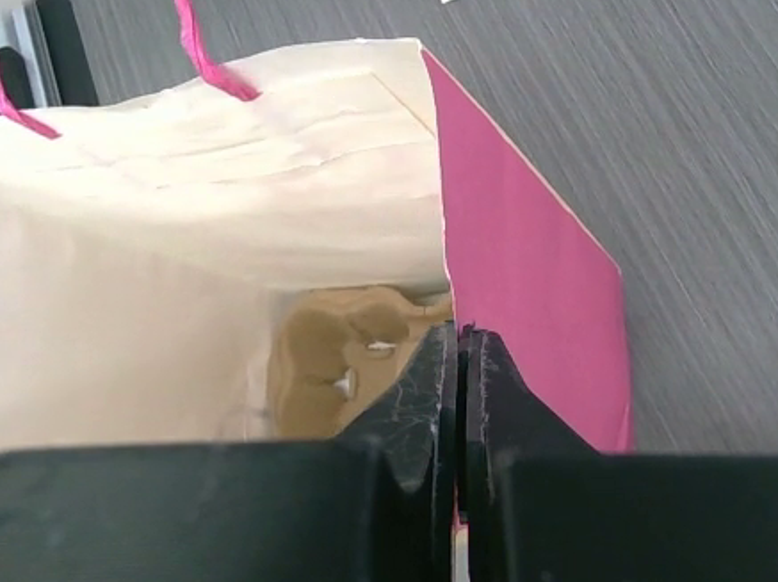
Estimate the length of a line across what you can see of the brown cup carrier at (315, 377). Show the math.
Real size: about 10.5 cm
Opposite edges: (274, 426), (392, 288)
Size in pixels = sqrt((392 - 274)^2 + (426 - 288)^2) = 182 px
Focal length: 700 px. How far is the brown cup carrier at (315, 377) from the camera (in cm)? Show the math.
Depth = focal length * real size / size in pixels = 700 * 10.5 / 182 = 40.4 cm
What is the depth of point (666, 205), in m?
0.464
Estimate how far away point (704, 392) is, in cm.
42.8
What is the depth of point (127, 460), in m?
0.035
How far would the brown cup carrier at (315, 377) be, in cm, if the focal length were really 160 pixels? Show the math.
Depth = focal length * real size / size in pixels = 160 * 10.5 / 182 = 9.2 cm
